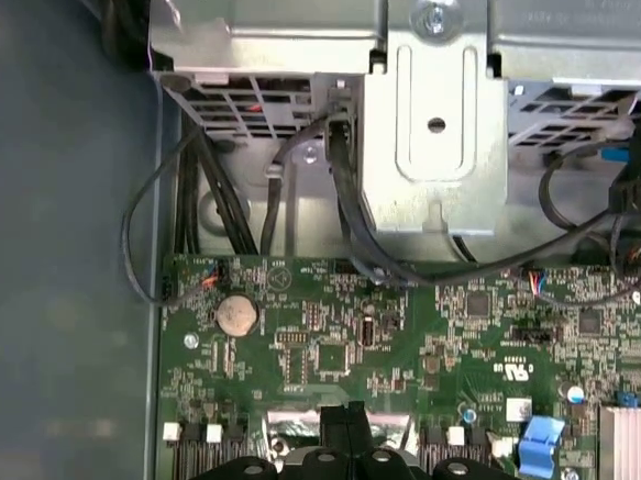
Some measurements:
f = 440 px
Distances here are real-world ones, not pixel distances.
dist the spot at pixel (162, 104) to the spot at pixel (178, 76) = 0.072 meters.
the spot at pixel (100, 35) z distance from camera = 0.159 meters.
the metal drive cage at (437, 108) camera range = 0.144 meters.
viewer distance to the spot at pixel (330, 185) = 0.240 meters.
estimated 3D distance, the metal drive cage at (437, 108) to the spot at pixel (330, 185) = 0.102 meters.
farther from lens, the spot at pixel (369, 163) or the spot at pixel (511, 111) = The spot at pixel (511, 111).
